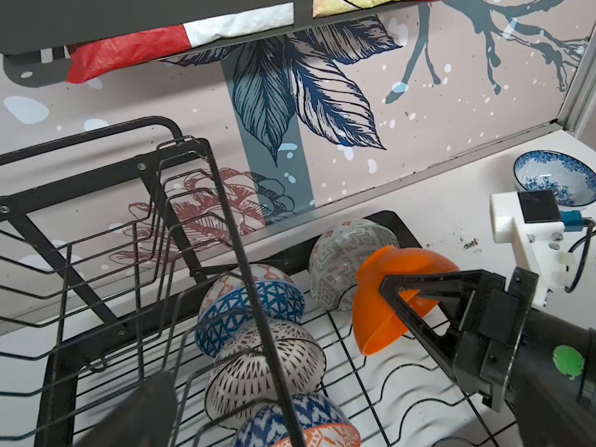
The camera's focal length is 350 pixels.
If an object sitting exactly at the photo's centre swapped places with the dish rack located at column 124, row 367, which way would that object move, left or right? left
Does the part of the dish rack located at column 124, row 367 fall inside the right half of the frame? no
